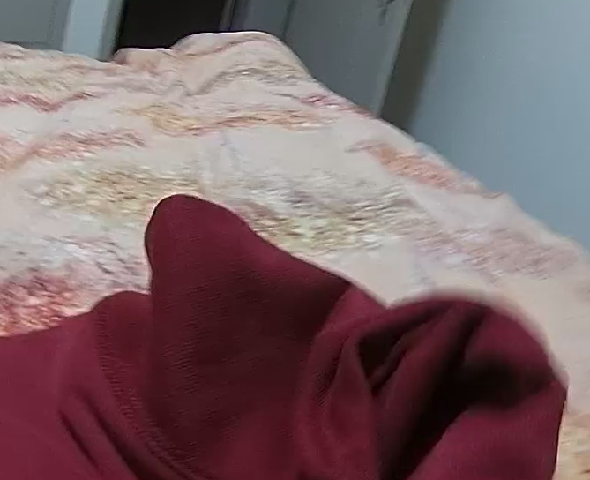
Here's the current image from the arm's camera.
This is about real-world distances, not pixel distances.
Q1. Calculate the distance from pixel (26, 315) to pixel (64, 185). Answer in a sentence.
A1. The straight-line distance between pixel (26, 315) and pixel (64, 185) is 21.4 centimetres.

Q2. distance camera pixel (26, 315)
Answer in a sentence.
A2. In this image, the depth of pixel (26, 315) is roughly 34.7 centimetres.

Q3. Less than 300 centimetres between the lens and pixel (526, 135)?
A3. yes

